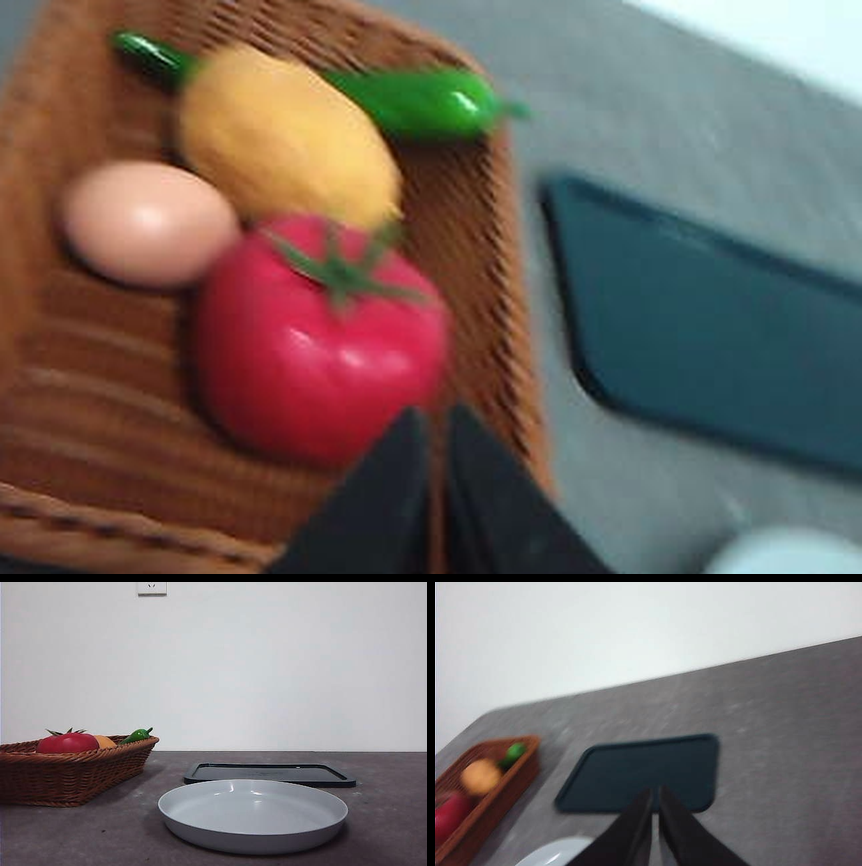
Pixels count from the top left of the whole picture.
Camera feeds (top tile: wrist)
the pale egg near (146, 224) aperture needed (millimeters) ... 59
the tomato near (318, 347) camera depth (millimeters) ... 309
